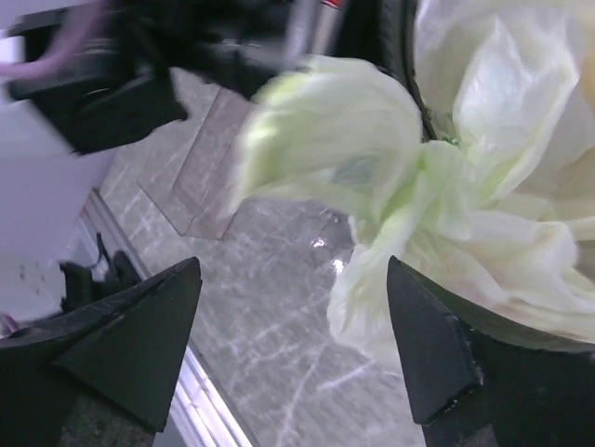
(1) Give the depth of the spot at column 343, row 234 relative to the camera.
Solution: 38.3 cm.
(2) distance from camera to the spot at column 101, row 316?
Solution: 8.7 cm.
(3) Need depth of the spot at column 49, row 163 from the camera.
Solution: 67.3 cm.
